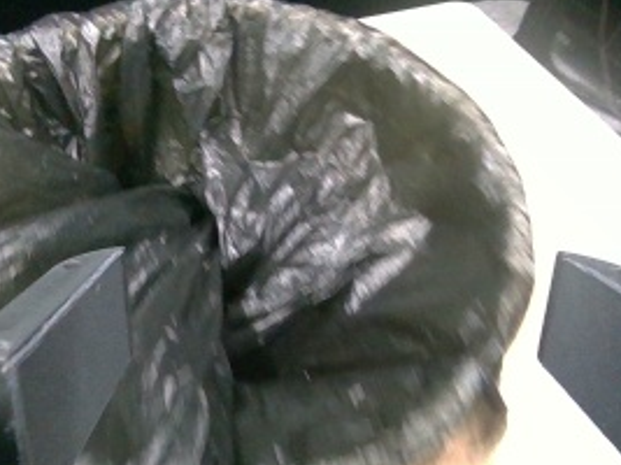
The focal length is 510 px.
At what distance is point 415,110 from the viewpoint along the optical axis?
8.75 inches

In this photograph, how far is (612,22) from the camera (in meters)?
1.502

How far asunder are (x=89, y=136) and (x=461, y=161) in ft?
0.557

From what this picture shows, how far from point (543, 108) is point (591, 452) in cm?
33.3

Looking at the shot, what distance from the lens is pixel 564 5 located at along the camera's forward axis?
148.2cm

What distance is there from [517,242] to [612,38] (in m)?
1.667

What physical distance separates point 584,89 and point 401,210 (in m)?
1.704

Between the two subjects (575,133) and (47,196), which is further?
(575,133)

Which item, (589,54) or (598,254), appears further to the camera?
(589,54)

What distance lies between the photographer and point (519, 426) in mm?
327

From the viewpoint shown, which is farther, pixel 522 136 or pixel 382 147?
pixel 522 136

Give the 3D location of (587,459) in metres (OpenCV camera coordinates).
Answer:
(0.171, 0.140, 0.319)

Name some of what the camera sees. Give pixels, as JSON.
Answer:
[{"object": "bag", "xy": [259, 215]}]

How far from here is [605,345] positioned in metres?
0.083

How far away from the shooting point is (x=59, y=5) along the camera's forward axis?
1052 mm

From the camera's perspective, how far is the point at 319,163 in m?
0.251

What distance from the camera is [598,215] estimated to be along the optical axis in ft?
1.442

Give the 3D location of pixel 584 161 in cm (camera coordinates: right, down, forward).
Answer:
(25.2, -6.5, 47.7)
